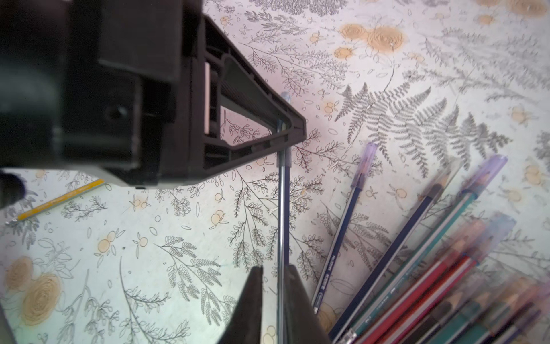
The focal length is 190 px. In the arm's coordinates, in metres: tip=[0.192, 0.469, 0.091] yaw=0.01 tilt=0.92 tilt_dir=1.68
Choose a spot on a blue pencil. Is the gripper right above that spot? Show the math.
Blue pencil: pixel (361, 173)
Where the gripper would land: (283, 275)
Gap right in the picture ≈ 0.074 m
Gap up in the picture ≈ 0.078 m
Picture right, in the arm's axes = (cos(yaw), sin(yaw)) = (cos(0.01), sin(0.01)) = (1.000, 0.010)
Picture up, in the arm's axes = (-sin(yaw), cos(yaw)) = (-0.010, 1.000)
Move = gap right × picture right + gap up × picture up = 0.074 × (1.000, 0.010) + 0.078 × (-0.010, 1.000) = (0.073, 0.079) m
New position = tip + move = (0.192, 0.469) + (0.073, 0.079) = (0.265, 0.548) m
Length of the move = √(0.073² + 0.079²) = 0.108 m
Lined up (within 0.02 m)? 0.108 ≥ 0.02, so no
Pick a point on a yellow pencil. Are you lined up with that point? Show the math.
Yellow pencil: pixel (92, 185)
Where the gripper would land: (283, 275)
Gap right in the picture ≈ -0.208 m
Gap up in the picture ≈ 0.078 m
Picture right, in the arm's axes = (cos(yaw), sin(yaw)) = (cos(0.01), sin(0.01)) = (1.000, 0.010)
Picture up, in the arm's axes = (-sin(yaw), cos(yaw)) = (-0.010, 1.000)
Move = gap right × picture right + gap up × picture up = -0.208 × (1.000, 0.010) + 0.078 × (-0.010, 1.000) = (-0.209, 0.076) m
New position = tip + move = (0.192, 0.469) + (-0.209, 0.076) = (-0.017, 0.545) m
Length of the move = √((-0.209)² + 0.076²) = 0.222 m
Lined up (within 0.02 m)? 0.222 ≥ 0.02, so no
